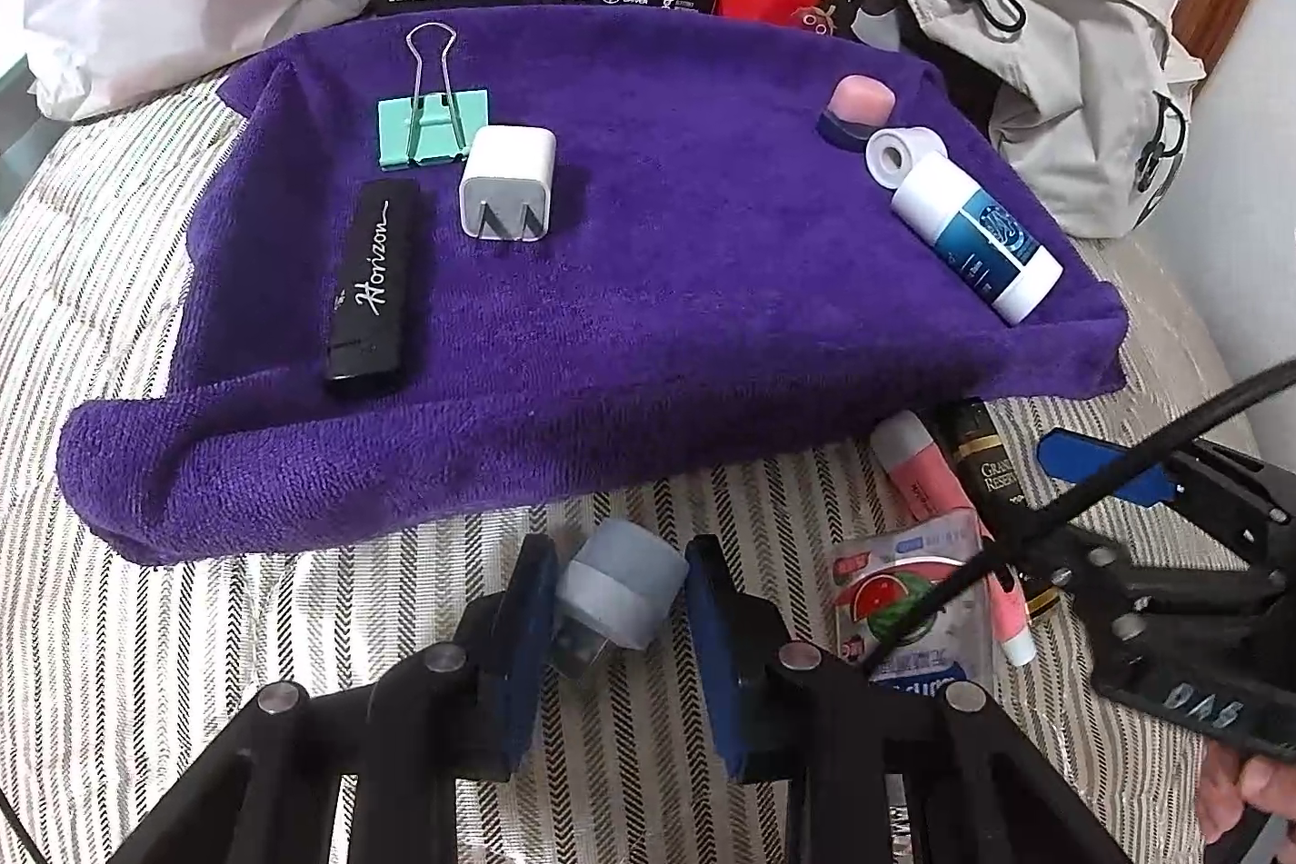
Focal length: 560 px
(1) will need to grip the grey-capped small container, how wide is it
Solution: Approx. 2.3 cm.
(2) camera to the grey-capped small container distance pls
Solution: Approx. 10.5 cm.
